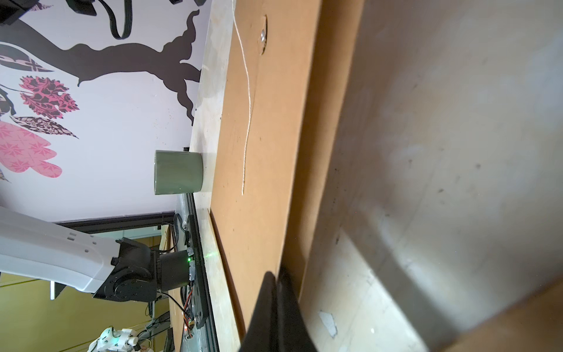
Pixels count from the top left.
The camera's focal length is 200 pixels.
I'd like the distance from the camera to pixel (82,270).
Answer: Approximately 11.3 in.
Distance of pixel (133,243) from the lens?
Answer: Approximately 14.9 in.
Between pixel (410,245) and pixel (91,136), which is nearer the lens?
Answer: Pixel (410,245).
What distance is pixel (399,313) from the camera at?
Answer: Approximately 3.3 in.
